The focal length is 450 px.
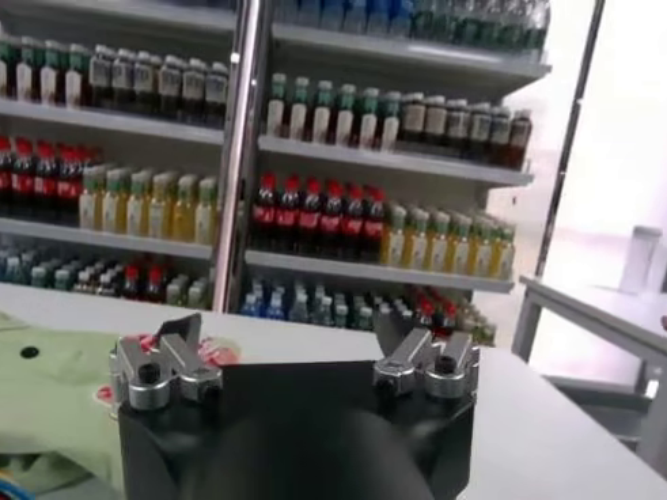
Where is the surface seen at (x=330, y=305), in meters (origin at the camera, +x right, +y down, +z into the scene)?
(-0.013, 0.186, 1.529)

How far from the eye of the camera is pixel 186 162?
63.85 inches

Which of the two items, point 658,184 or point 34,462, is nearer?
point 34,462

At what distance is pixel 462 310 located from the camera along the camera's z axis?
1615 mm

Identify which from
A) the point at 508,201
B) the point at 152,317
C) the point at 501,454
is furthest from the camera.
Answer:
the point at 508,201

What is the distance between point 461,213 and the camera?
1.60m

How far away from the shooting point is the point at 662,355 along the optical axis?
87.0 cm

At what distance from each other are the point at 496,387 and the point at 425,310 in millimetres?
979

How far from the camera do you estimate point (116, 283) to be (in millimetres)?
1391

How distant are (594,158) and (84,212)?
2087mm

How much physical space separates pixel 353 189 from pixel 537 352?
1.37 metres

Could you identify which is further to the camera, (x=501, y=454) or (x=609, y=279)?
(x=609, y=279)

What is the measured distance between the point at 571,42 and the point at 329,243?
4.549 ft

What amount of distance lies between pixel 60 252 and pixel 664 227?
8.492ft

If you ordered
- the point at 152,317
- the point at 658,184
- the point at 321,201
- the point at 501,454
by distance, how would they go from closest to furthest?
the point at 501,454
the point at 152,317
the point at 321,201
the point at 658,184

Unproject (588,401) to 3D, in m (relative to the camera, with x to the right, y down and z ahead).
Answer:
(1.247, 0.743, 2.290)

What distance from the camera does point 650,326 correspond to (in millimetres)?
936

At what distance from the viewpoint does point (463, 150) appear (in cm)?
147.2

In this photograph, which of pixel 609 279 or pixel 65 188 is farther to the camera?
pixel 609 279

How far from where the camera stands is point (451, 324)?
148.0 centimetres

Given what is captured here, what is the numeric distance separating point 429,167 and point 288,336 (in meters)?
0.98

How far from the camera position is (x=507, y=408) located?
0.48 meters

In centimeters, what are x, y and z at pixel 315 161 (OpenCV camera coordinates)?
(-6.7, -32.1, 163.6)
